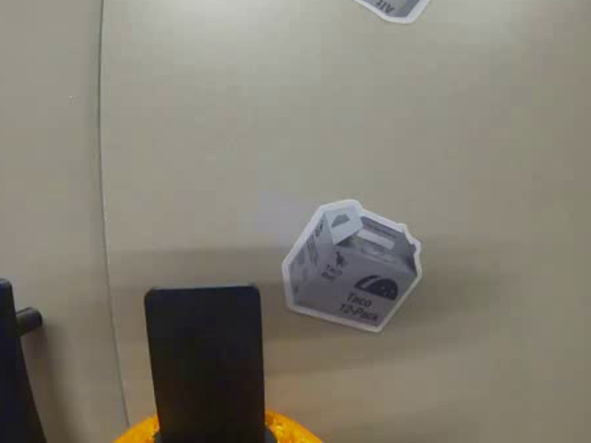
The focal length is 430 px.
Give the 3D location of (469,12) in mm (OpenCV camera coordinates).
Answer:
(79, -100, 150)

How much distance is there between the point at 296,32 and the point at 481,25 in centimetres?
8.1

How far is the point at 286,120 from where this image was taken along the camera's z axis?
0.14 meters

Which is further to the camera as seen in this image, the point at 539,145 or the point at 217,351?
the point at 539,145

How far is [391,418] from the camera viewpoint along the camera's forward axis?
149mm

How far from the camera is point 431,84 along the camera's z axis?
0.15 metres

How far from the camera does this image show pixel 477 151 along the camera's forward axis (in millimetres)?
150

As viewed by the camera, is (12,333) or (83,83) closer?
(12,333)

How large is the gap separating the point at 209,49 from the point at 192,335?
0.371 feet

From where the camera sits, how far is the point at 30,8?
13.5 centimetres

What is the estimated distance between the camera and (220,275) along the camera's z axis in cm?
14.3

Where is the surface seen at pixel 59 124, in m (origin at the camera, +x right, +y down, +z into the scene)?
(-0.087, -0.043, 0.138)

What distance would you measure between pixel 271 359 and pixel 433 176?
0.310 feet

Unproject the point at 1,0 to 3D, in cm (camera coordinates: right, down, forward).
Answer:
(-12.7, -11.9, 13.4)

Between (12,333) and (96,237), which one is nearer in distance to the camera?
(12,333)

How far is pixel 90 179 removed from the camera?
139mm

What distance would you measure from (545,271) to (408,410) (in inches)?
3.29

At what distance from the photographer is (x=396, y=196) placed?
0.15m

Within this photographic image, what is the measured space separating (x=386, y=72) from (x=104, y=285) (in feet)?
0.45

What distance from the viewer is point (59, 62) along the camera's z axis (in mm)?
137
